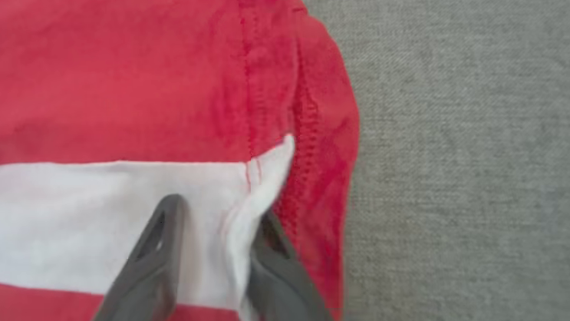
Of the pair the point at x=125, y=285 and the garment seen at x=4, y=59, the one farther out is the garment seen at x=4, y=59.
From the camera's viewpoint, the closer of the point at x=545, y=107 and the point at x=351, y=309 is the point at x=351, y=309.
The depth of the point at x=215, y=239 is 9.6 centimeters.
The distance from the camera to the point at x=252, y=93 is 10.9 centimeters.
Measured from the camera, the point at x=242, y=65 is 11.1 centimeters away.
From the look of it, the point at x=318, y=175 is 10.3 centimeters from the camera.
The 3D distance between the point at x=242, y=65 and the garment seen at x=4, y=59 comes to 8.3 centimeters.
